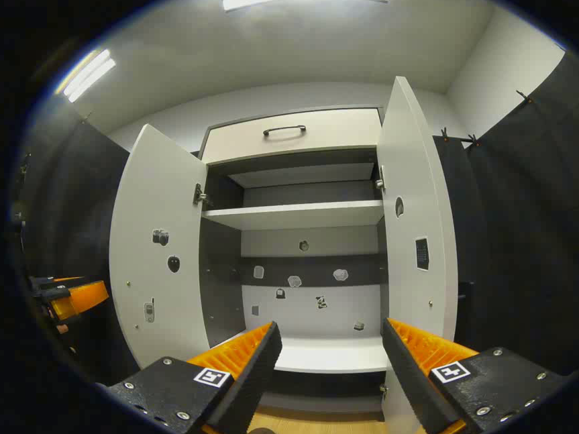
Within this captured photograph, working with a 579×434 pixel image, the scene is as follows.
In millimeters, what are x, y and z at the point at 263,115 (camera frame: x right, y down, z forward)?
(-98, -372, 618)

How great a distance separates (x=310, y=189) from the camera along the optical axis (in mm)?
795

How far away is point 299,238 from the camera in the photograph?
30.27 inches

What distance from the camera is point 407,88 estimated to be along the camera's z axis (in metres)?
0.227

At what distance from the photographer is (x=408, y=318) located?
24.5 centimetres

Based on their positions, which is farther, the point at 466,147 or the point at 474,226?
the point at 466,147

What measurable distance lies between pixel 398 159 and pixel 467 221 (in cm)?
79.2

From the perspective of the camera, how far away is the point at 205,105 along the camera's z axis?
7.569 feet

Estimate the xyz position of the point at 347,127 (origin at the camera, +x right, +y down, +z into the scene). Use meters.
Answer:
(0.149, -0.283, 0.524)

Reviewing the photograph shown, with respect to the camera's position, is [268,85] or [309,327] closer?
[309,327]

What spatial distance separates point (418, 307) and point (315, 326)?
55.3 cm

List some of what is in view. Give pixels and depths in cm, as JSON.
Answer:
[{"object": "shoe cabinet", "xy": [299, 213], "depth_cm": 57.3}, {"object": "dark handle", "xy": [284, 130], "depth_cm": 57.0}]

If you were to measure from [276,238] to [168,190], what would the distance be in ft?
1.483

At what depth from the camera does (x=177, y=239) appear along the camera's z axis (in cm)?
46.1

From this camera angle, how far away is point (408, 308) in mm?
254

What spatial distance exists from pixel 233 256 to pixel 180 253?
0.928ft

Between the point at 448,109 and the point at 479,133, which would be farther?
the point at 448,109

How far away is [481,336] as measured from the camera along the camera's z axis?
0.517 m
